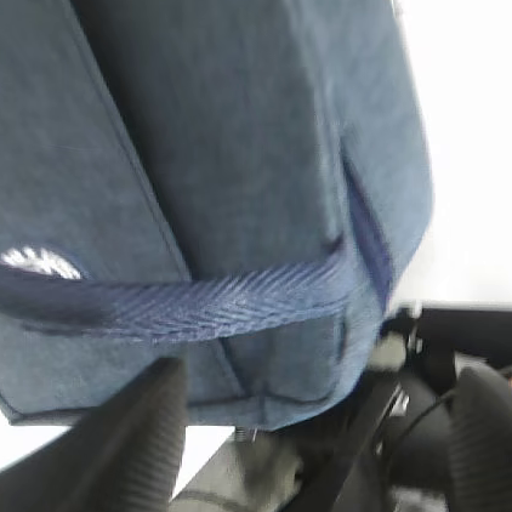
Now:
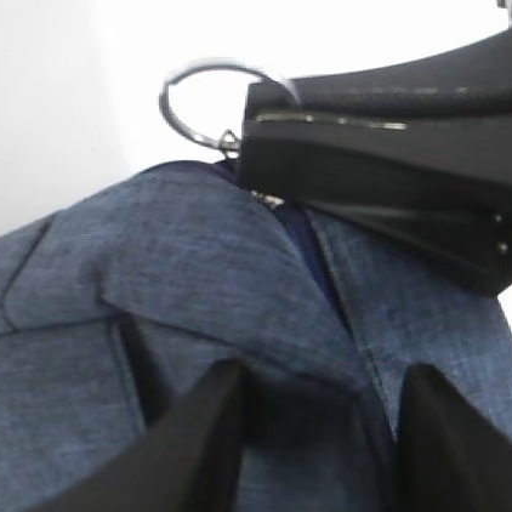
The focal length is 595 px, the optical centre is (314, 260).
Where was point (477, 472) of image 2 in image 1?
on the gripper
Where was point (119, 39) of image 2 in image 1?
out of view
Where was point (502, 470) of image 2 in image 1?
on the gripper
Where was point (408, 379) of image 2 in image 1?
on the gripper
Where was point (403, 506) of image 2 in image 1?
on the gripper
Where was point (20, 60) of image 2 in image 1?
out of view
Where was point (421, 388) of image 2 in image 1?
on the gripper
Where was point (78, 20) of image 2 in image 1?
out of view
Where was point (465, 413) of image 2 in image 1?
on the gripper
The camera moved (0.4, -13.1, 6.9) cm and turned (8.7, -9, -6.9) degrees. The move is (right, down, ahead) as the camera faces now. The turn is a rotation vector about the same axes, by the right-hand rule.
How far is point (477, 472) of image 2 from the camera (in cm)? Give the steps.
In image 1: it moves with the camera, so can't triangulate
Depth by eye ≈ 7.9 cm
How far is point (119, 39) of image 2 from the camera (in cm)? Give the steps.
In image 1: out of view, so can't triangulate
Depth by eye ≈ 28.2 cm
